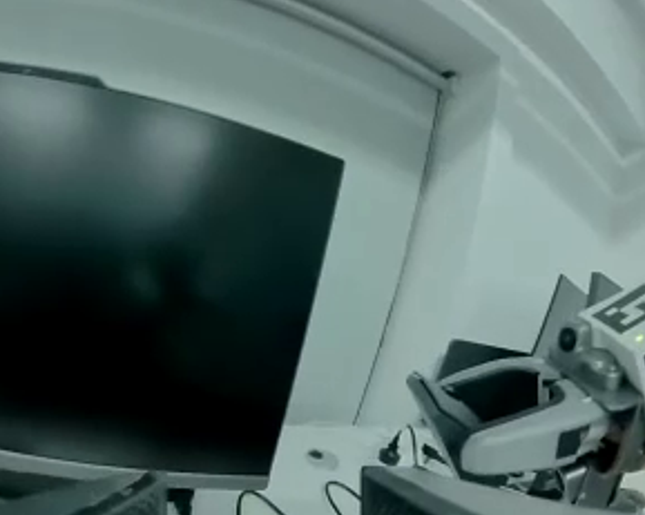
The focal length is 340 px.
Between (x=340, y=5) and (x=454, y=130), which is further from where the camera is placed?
(x=454, y=130)

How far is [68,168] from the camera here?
7.95 inches

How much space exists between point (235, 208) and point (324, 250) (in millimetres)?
86

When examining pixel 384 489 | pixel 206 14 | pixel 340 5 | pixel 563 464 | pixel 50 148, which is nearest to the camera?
pixel 384 489

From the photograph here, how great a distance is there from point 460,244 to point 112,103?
0.86 meters

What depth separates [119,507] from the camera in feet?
0.18

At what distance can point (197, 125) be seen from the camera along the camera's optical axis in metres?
0.25

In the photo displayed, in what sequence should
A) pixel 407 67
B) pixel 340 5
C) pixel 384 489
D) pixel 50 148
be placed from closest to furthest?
pixel 384 489 < pixel 50 148 < pixel 340 5 < pixel 407 67

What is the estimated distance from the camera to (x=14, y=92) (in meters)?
0.18

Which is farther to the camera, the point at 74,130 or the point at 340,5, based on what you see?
the point at 340,5

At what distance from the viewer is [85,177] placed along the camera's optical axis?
20.8 centimetres

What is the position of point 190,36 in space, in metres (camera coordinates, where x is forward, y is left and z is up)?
(0.722, 0.295, 0.548)

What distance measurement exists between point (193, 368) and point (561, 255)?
4.130ft

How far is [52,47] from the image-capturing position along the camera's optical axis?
1.908 feet

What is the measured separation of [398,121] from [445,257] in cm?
41.8

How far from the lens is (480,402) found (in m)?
0.25

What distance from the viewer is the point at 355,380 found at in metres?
1.01

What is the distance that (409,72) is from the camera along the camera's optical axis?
0.99 meters

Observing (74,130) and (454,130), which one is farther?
(454,130)

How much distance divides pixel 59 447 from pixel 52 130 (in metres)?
0.25

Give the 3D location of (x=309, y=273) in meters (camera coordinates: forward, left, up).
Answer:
(0.292, 0.011, -0.013)

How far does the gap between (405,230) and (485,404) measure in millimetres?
816

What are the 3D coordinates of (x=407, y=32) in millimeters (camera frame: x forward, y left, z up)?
(892, -251, 637)
